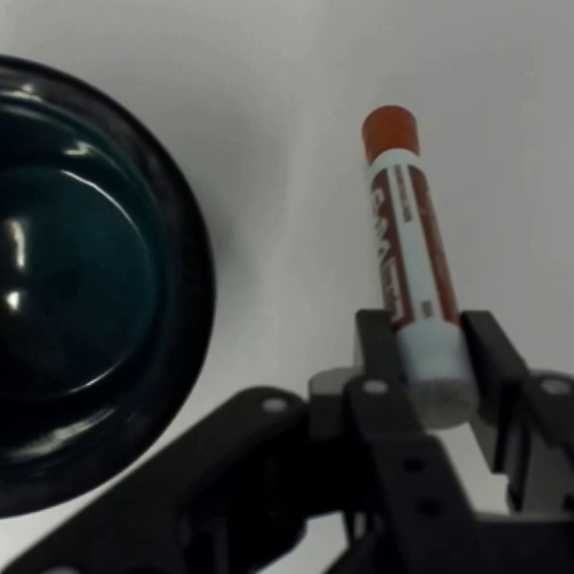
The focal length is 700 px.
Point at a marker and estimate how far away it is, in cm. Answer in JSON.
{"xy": [410, 239], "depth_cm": 18.0}
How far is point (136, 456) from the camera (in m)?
0.161
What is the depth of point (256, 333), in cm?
25.8
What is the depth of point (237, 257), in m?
0.257
